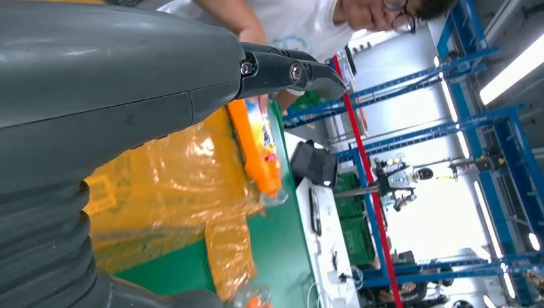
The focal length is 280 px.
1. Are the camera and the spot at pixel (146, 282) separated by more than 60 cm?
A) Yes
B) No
B) No
